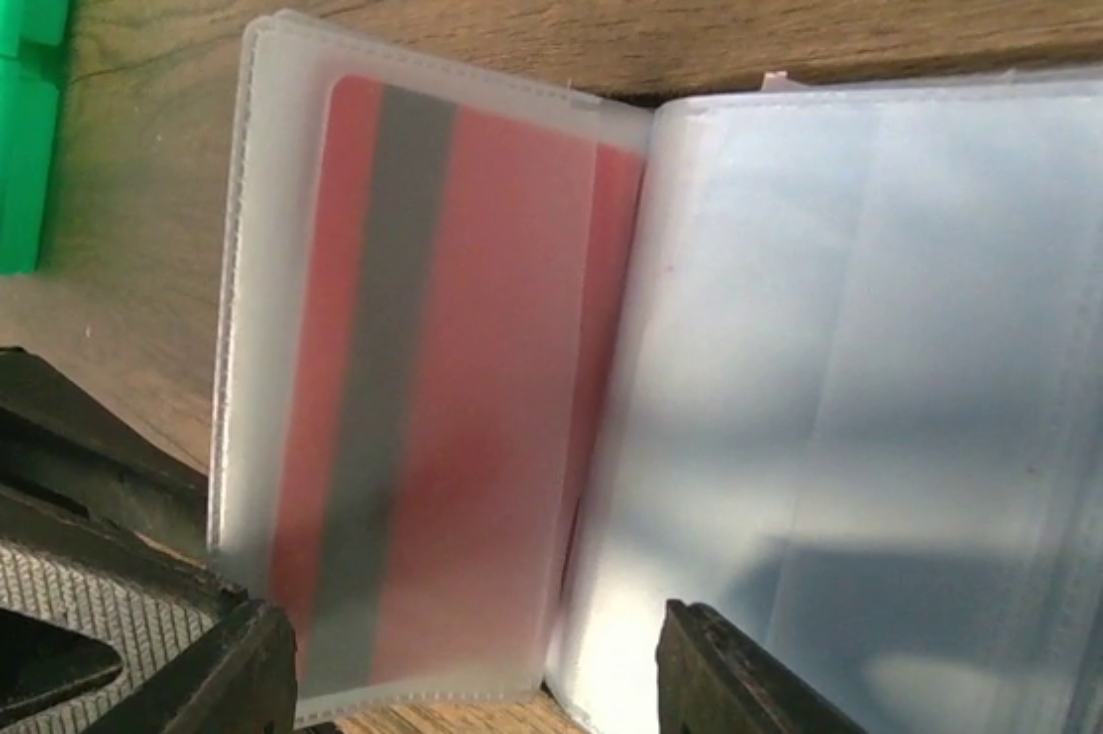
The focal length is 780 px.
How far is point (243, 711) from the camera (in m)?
0.078
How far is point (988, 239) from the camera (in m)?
0.081
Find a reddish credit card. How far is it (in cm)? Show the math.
Pixel: (461, 282)
Edge pixels: (412, 677), (489, 113)
Size in the image = √((489 - 412)² + (677 - 113)²) = 569 px
True size ≈ 8.1 cm
Distance = focal length × true size / size in the image = 780 × 8.1 / 569 = 11.1 cm
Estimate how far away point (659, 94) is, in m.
0.126
